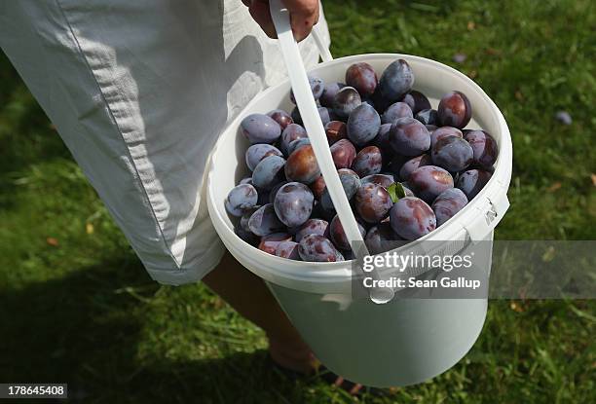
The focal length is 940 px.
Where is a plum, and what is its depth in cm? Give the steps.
Pixel: (412, 218)
Endpoints: (391, 211), (435, 226)
Apparent size = √((435 - 391)² + (226 - 211)²) = 46 px
Real size ≈ 4.2 cm
Depth = focal length × real size / apparent size = 940 × 4.2 / 46 = 85.8 cm
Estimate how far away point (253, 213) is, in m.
0.918
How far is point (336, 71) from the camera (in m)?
1.025
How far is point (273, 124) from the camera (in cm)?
97.2
